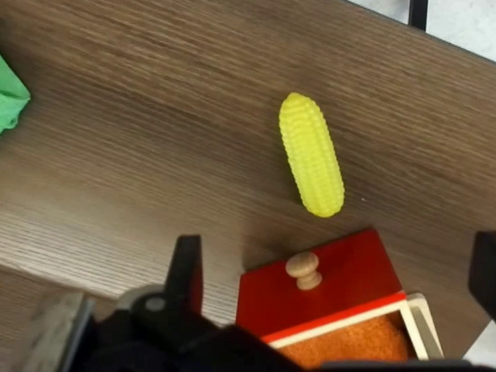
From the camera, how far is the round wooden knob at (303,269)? Roughly 36.0 cm.
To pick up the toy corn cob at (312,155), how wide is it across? The toy corn cob at (312,155): about 3.2 cm.
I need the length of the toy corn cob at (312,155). Around 8.9 cm long.
